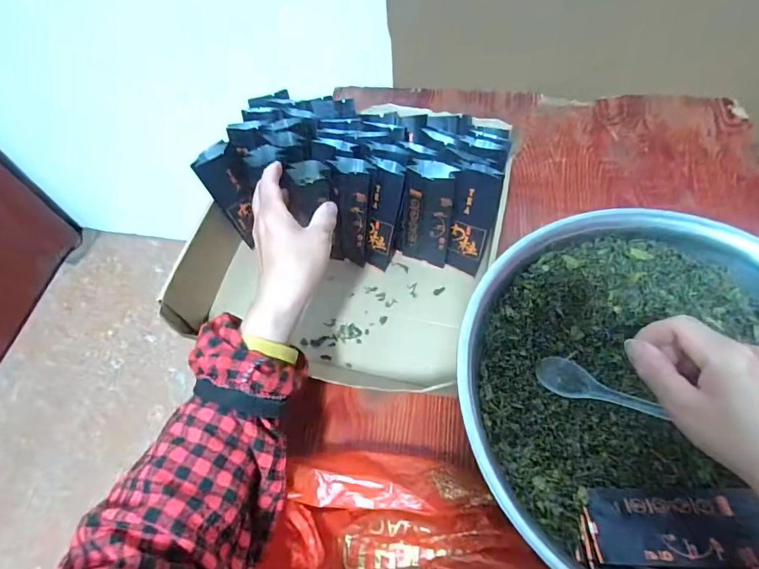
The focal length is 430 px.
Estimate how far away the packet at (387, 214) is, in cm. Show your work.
Endpoints: (389, 160), (381, 269)
Actual span ≈ 12.4 cm
Apparent span = √((389 − 381)² + (269 − 160)²) = 109 px
Depth = focal length × actual span ÷ apparent span = 430 × 12.4 ÷ 109 = 48.9 cm
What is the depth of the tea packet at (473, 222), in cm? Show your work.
Endpoints: (480, 171), (463, 272)
Actual span ≈ 11.2 cm
Apparent span = √((480 − 463)² + (272 − 171)²) = 102 px
Depth = focal length × actual span ÷ apparent span = 430 × 11.2 ÷ 102 = 47.2 cm
